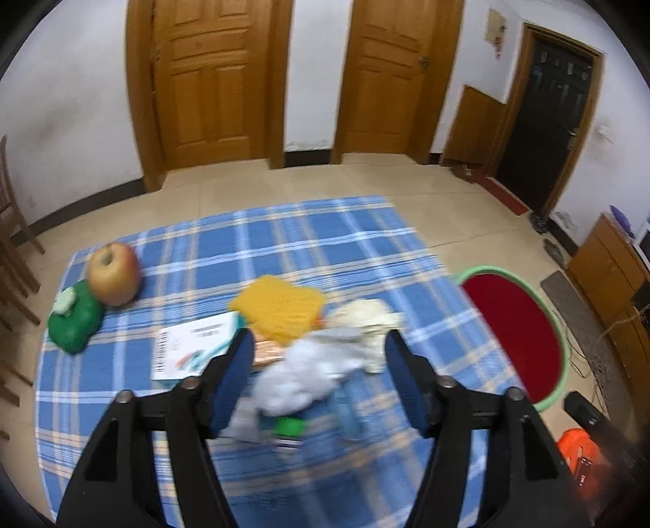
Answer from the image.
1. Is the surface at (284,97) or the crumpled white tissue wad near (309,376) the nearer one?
It's the crumpled white tissue wad near (309,376).
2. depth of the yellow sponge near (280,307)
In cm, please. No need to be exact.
Roughly 20cm.
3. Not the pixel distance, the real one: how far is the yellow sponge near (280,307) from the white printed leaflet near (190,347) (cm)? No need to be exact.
Approximately 8cm.
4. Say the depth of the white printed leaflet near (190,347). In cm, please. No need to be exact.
16cm from the camera.
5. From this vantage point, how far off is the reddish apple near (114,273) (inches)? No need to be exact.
7in from the camera.
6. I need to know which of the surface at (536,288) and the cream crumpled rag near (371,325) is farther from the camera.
The surface at (536,288) is the more distant one.
